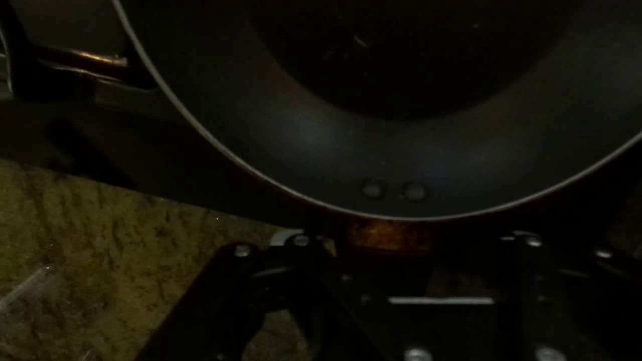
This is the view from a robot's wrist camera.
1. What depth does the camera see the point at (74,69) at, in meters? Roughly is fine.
0.19 metres
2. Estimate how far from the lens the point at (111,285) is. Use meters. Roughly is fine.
0.28 metres
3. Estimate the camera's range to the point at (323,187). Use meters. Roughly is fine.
0.13 metres
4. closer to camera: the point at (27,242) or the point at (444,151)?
the point at (444,151)
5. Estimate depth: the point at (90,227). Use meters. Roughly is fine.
0.26 metres
